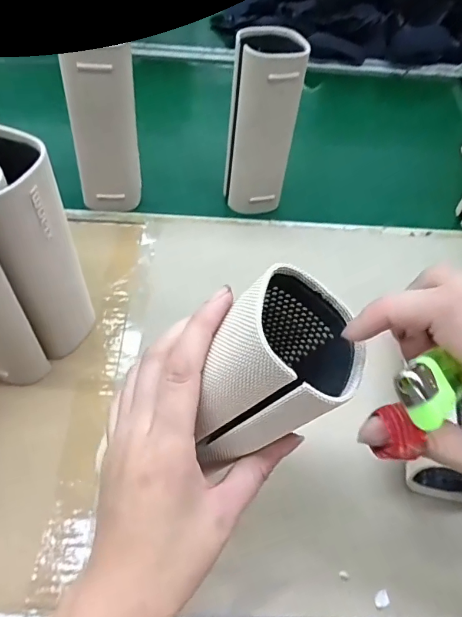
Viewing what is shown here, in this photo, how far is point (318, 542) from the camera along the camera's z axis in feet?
1.173

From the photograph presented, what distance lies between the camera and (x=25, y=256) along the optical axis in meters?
0.301

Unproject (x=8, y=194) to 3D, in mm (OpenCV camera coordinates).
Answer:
(-130, -67, 267)

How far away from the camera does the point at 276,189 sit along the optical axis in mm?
537

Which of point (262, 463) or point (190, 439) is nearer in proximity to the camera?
point (190, 439)

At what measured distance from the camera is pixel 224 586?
1.141 ft

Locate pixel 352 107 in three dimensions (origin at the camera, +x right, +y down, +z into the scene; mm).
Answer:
(222, -369, 833)

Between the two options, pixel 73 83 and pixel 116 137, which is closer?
pixel 73 83

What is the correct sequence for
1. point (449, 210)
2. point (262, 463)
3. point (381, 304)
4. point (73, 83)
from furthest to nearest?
point (449, 210), point (73, 83), point (262, 463), point (381, 304)

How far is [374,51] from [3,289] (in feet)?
2.627

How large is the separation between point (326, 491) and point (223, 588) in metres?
0.108

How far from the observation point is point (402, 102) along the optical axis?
81.4 cm

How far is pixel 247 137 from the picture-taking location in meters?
0.484

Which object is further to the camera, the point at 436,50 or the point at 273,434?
the point at 436,50

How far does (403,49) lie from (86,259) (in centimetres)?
75.9

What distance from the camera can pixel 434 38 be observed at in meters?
0.856

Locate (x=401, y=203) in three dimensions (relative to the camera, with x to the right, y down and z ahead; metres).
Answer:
(0.246, -0.151, 0.658)

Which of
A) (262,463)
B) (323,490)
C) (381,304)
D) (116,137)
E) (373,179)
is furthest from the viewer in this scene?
(373,179)

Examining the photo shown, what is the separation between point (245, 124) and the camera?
0.473 metres

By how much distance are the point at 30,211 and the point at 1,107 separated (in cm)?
47.5

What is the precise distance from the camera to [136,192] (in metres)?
0.527

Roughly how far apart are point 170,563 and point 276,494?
0.194 m

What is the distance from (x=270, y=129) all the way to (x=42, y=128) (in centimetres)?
40.1
